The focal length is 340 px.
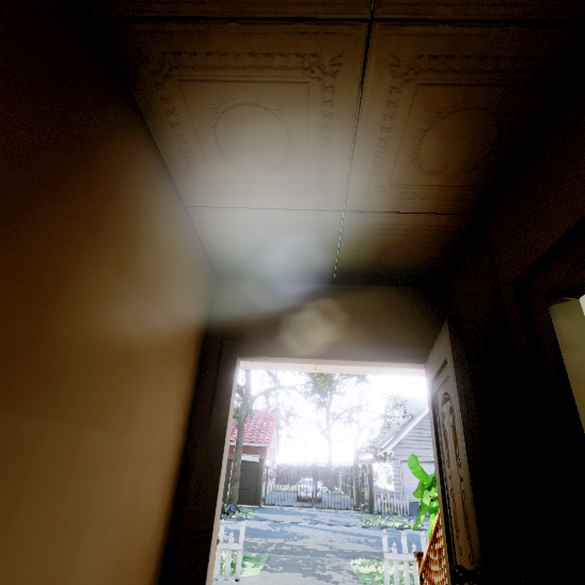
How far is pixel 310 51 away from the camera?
1.35 m

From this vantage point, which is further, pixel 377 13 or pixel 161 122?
pixel 161 122

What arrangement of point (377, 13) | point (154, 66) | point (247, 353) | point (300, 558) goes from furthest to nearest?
1. point (300, 558)
2. point (247, 353)
3. point (154, 66)
4. point (377, 13)

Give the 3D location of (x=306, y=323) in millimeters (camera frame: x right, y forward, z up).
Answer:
(119, 2754, -260)

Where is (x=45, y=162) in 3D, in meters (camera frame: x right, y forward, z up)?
(-0.75, 1.08, 0.39)

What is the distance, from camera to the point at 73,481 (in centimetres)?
122

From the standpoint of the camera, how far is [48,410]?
3.63 feet

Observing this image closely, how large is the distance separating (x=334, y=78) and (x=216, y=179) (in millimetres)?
848

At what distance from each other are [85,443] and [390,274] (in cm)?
227

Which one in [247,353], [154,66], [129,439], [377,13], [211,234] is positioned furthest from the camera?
[247,353]

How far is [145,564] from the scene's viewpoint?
1781 mm

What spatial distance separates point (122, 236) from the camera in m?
1.51

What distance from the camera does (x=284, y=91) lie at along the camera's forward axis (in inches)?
58.8

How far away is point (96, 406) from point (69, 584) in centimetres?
62

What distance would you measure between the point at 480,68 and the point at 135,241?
1.62 m

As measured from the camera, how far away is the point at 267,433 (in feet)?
90.3

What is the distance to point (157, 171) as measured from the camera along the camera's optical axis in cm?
182

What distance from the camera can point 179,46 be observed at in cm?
137

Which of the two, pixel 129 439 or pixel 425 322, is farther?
pixel 425 322

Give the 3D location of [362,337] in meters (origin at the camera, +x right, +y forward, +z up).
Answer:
(0.56, 2.68, -0.36)

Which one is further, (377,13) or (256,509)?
(256,509)

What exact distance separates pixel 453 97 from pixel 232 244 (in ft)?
5.33

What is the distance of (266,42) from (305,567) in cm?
1072
